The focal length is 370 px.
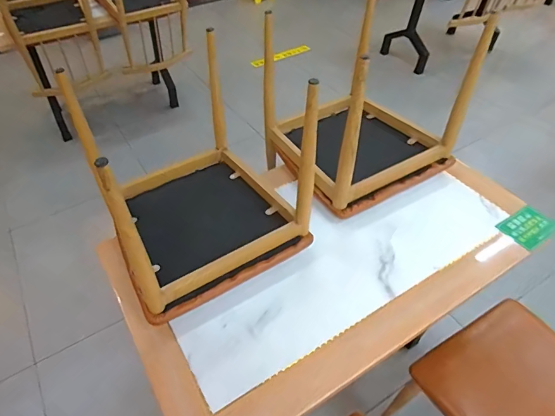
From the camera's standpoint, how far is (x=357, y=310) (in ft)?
2.931

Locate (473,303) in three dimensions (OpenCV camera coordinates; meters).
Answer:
(0.877, 0.434, 1.853)

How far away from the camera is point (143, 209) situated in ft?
3.341

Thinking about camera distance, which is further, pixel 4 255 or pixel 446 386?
pixel 4 255

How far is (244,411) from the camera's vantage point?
2.409ft

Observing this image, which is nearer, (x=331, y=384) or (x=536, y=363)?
(x=331, y=384)

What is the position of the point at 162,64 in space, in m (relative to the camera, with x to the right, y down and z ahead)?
(-0.825, -1.033, 2.527)

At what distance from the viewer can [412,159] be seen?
1.129 metres

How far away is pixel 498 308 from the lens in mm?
1323

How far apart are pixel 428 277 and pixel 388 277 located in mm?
95

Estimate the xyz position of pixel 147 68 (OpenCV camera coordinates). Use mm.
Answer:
(-930, -997, 2504)

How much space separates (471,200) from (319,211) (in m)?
0.444

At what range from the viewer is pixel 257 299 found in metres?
0.880

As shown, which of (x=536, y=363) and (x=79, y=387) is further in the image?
(x=79, y=387)

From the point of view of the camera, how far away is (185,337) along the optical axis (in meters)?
0.807

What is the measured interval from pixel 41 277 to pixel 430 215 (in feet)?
5.793

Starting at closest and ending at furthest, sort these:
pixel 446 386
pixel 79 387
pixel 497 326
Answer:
pixel 446 386, pixel 497 326, pixel 79 387

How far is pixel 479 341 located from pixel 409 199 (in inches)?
19.51

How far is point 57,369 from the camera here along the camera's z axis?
145.1 cm

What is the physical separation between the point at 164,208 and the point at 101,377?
90.7cm

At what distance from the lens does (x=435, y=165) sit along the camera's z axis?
3.851ft

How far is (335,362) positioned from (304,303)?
0.142 m

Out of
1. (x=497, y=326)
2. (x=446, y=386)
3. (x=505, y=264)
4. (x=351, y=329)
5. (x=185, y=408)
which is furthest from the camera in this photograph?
(x=497, y=326)
